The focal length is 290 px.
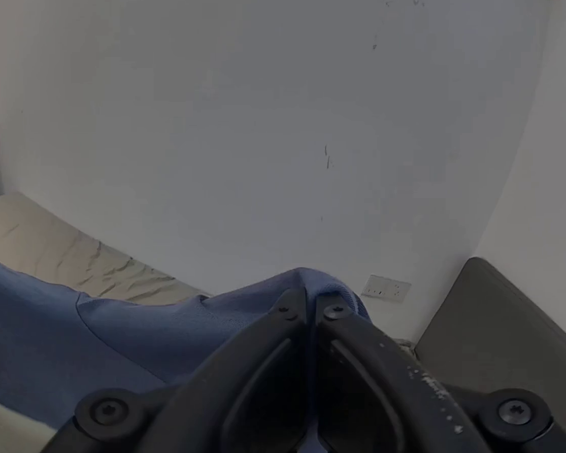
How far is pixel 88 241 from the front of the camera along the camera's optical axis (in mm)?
1036

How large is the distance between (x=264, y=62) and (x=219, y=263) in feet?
2.337

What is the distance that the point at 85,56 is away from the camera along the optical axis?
0.804 m

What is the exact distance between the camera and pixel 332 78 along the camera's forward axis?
78.4 cm

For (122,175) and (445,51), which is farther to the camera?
(122,175)

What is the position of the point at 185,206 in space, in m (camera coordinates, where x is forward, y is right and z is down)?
(0.980, -0.342, -0.061)

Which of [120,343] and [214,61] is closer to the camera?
[120,343]

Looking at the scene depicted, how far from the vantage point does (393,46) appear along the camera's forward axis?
0.727 meters

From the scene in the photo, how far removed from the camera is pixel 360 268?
3.336 ft

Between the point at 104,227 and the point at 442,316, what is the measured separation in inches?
53.97

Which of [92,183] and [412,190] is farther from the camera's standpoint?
[92,183]

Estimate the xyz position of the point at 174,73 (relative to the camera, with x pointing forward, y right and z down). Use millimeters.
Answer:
(814, -372, -479)

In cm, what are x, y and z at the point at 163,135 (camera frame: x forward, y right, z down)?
(89.3, -41.1, -29.0)

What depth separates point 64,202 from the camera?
1.034 metres

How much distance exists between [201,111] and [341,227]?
1.977 feet

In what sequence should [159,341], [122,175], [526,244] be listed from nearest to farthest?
[159,341] → [526,244] → [122,175]

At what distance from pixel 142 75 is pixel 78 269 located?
28.52 inches

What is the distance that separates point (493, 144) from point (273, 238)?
858 mm

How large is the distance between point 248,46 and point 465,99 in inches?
29.36

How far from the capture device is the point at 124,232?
104.7cm

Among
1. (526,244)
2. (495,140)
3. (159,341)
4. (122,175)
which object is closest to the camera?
(159,341)

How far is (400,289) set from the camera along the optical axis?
1.042 meters

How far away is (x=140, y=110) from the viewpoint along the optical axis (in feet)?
2.845
